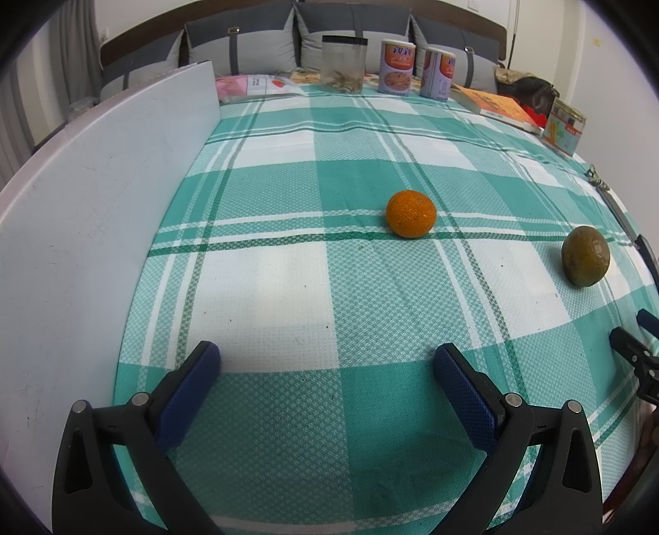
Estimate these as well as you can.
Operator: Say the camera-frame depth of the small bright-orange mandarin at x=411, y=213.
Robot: 14cm
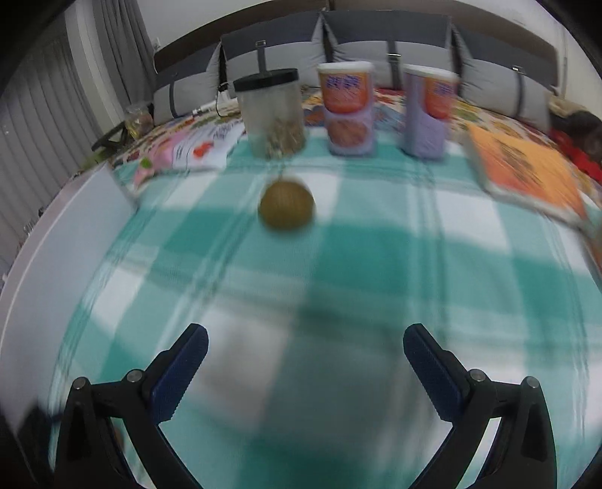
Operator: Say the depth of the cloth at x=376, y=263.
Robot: 17cm
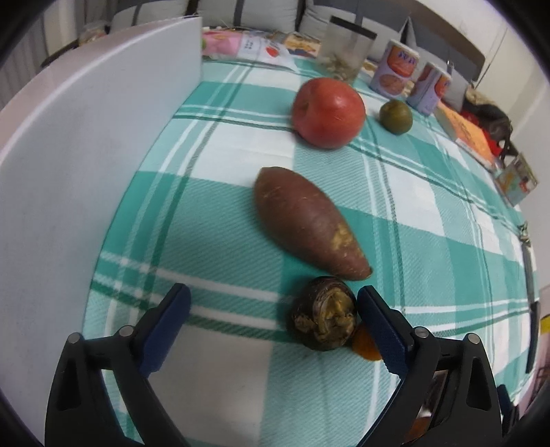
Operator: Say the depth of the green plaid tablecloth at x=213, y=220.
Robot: 14cm
